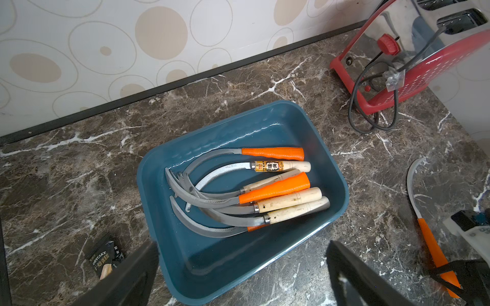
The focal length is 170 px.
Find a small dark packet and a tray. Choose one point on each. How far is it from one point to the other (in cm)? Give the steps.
Small dark packet: at (106, 256), depth: about 29.1 cm
Tray: at (205, 265), depth: about 31.7 cm
Gap across the image: about 16.5 cm
Depth gap = 31.7 - 29.1 = 2.6 cm
Distance = sqrt(gap across the image^2 + depth gap^2) = sqrt(16.5^2 + 2.6^2) = 16.7 cm
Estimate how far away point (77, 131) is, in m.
0.368
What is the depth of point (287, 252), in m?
0.282
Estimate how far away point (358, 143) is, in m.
0.454
